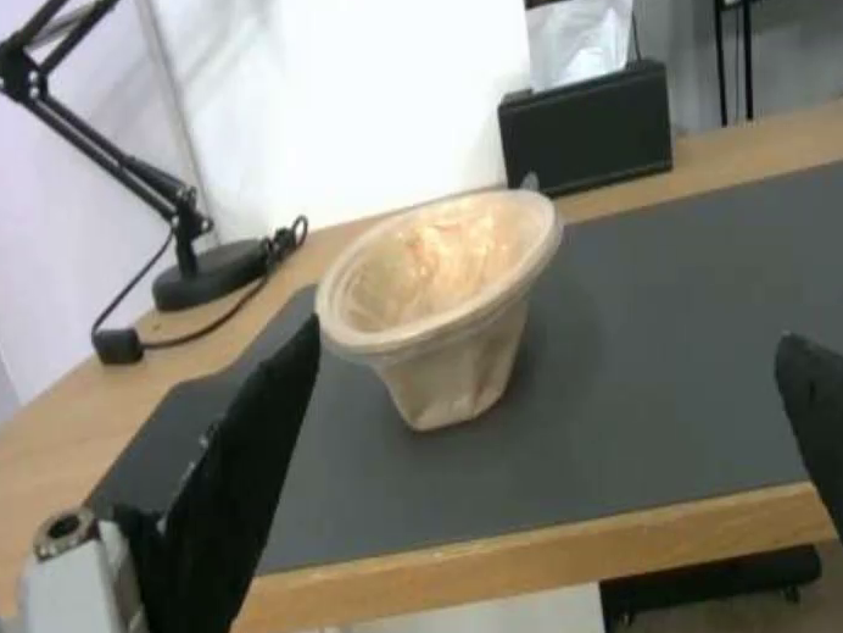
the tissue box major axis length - 19cm
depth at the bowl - 45cm
